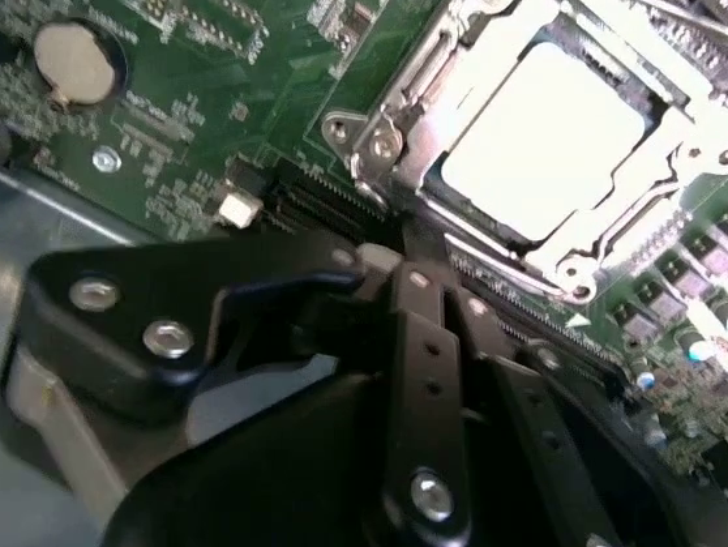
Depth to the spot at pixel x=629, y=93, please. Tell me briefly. About 5.2 inches.
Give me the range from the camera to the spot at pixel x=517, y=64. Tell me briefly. 5.0 inches from the camera.
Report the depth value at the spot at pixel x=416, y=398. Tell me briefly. Roughly 3.1 inches from the viewpoint.
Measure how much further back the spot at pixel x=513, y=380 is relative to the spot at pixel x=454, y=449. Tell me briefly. The spot at pixel x=513, y=380 sits 0.9 inches further back.
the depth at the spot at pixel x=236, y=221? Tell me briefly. The depth is 5.6 inches.
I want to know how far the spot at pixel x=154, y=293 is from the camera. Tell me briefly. The camera is 3.2 inches from the spot at pixel x=154, y=293.
